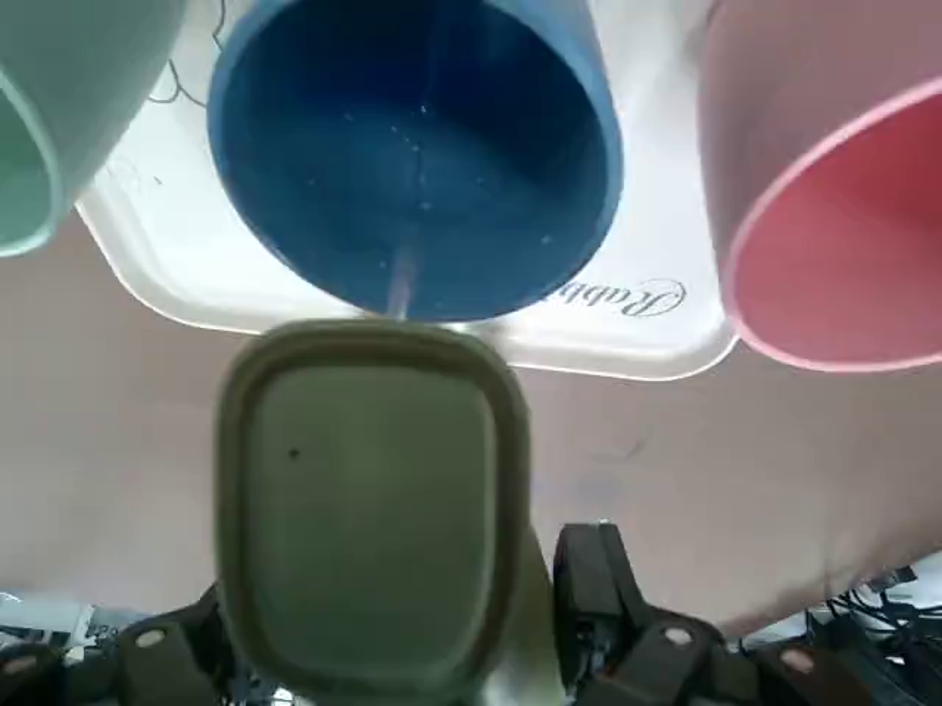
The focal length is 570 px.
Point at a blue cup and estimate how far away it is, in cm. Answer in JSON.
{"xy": [412, 146], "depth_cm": 16.8}
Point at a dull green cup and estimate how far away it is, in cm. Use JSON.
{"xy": [59, 118], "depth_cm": 11.1}
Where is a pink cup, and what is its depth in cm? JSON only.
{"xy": [838, 193], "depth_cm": 16.8}
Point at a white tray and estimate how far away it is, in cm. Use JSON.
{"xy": [618, 315], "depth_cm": 28.5}
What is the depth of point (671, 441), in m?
0.38
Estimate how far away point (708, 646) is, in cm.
9.3
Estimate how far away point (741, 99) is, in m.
0.12
